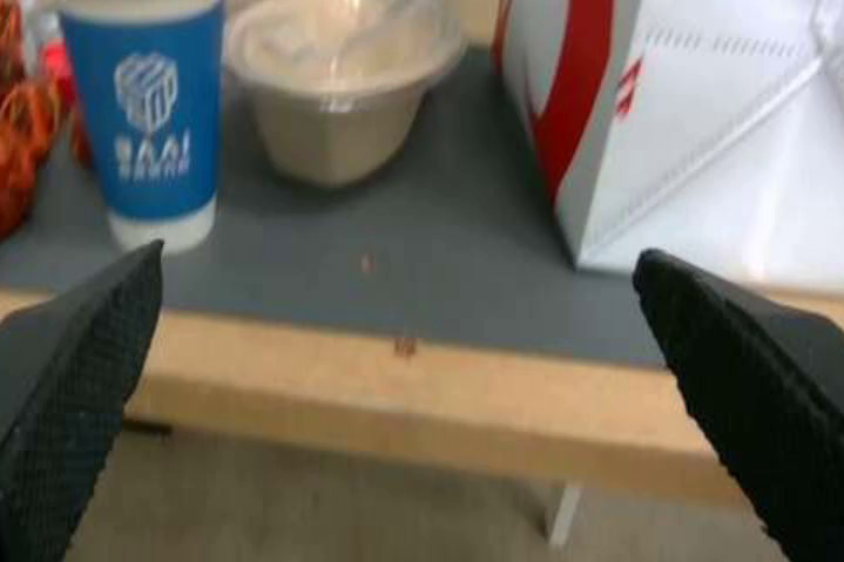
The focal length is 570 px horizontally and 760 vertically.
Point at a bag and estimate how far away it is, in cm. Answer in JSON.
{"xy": [701, 48], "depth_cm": 25.4}
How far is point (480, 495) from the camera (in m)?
1.166
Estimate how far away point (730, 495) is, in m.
0.213
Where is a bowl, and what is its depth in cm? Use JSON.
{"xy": [337, 121], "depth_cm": 31.9}
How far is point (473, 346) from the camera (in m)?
0.255
